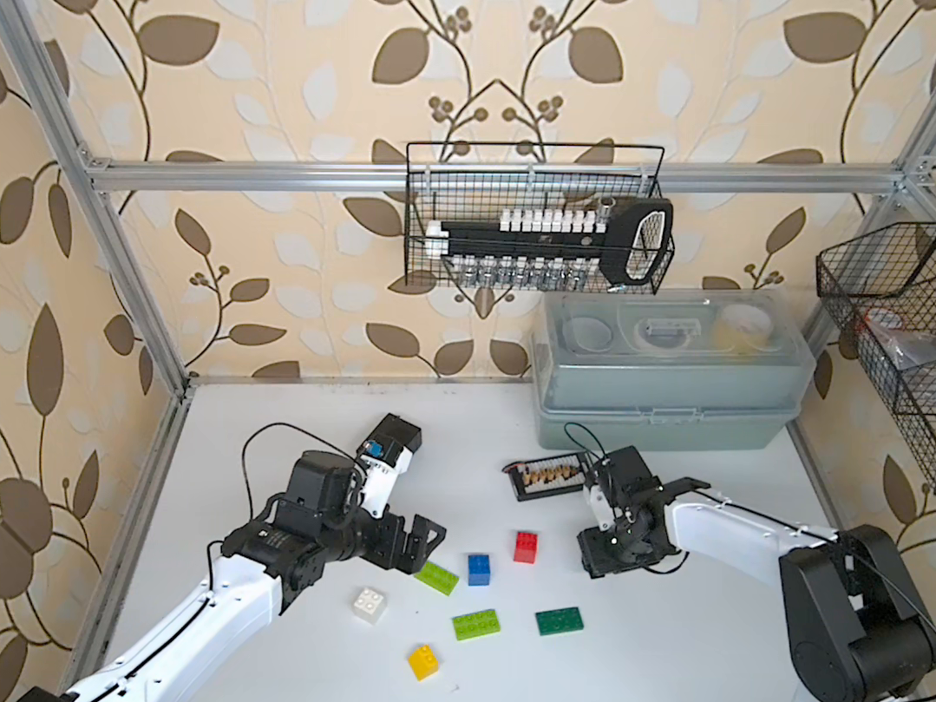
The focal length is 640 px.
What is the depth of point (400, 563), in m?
0.742
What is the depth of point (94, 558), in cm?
100.5
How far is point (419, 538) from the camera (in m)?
0.726
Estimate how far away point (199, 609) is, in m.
0.515
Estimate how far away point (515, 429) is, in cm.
115.3
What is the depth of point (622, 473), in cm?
78.9
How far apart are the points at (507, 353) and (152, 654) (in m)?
0.873
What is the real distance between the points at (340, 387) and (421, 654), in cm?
55.3
